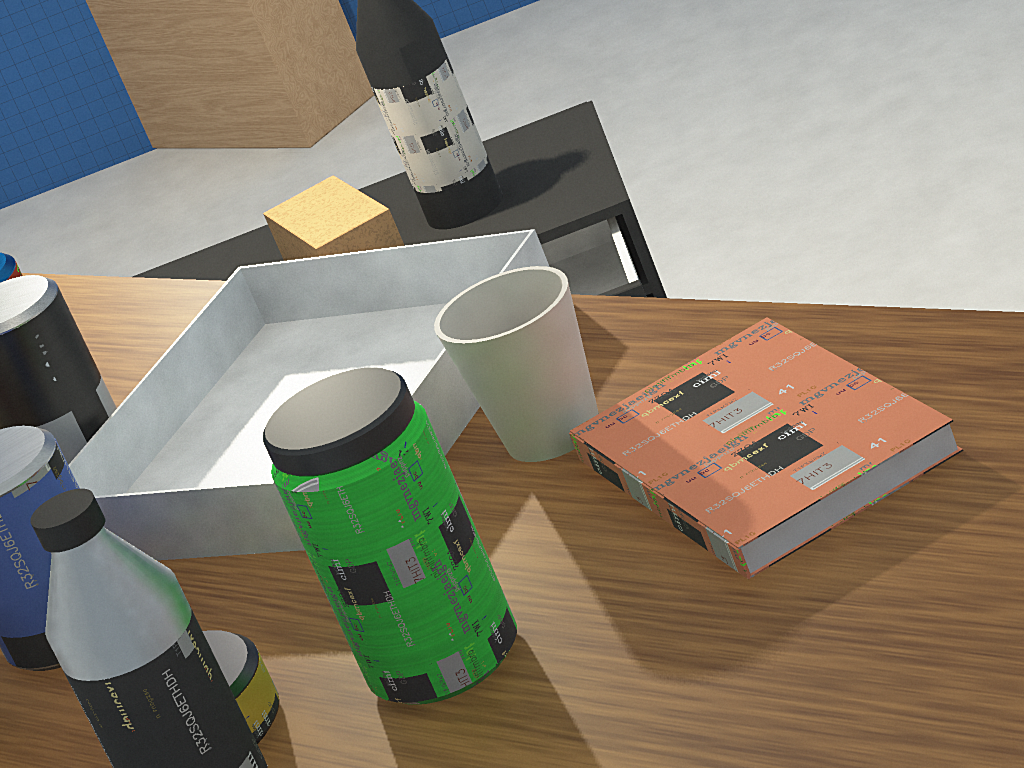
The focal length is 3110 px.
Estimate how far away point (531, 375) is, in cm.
158.9
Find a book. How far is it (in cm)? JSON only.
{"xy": [764, 445], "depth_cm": 151.5}
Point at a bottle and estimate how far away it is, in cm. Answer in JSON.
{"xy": [135, 648], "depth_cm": 135.9}
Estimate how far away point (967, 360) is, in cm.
155.4
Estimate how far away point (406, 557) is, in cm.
141.3
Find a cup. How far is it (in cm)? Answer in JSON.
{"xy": [522, 358], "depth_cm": 158.2}
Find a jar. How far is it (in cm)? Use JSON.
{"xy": [389, 536], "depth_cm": 140.7}
